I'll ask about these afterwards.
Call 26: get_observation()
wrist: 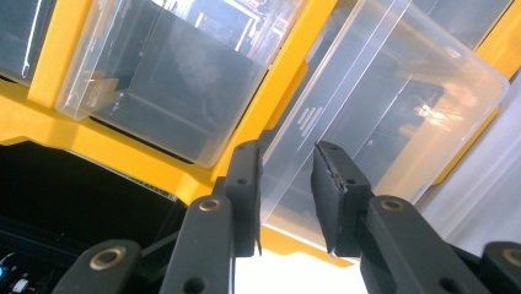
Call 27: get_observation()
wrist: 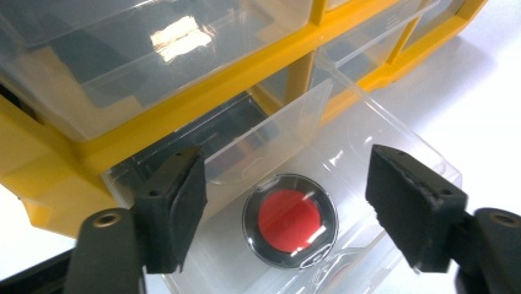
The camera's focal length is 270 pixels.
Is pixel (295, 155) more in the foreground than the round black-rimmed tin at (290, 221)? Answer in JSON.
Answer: {"value": false}
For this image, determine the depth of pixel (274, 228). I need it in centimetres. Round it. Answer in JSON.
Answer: {"value_cm": 17}
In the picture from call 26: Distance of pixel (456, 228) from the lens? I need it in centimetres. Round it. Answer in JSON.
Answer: {"value_cm": 14}
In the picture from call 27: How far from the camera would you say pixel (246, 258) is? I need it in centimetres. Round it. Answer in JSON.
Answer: {"value_cm": 19}
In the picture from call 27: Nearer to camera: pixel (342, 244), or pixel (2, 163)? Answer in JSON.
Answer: {"value": "pixel (2, 163)"}
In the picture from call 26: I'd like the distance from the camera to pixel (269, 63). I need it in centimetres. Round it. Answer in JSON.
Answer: {"value_cm": 14}
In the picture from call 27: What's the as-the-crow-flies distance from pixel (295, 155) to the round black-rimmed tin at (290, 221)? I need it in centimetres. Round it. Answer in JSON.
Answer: {"value_cm": 7}
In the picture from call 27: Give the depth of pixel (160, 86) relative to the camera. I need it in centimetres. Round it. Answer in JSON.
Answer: {"value_cm": 10}
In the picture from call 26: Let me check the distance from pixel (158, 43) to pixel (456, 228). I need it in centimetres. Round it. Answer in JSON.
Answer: {"value_cm": 18}
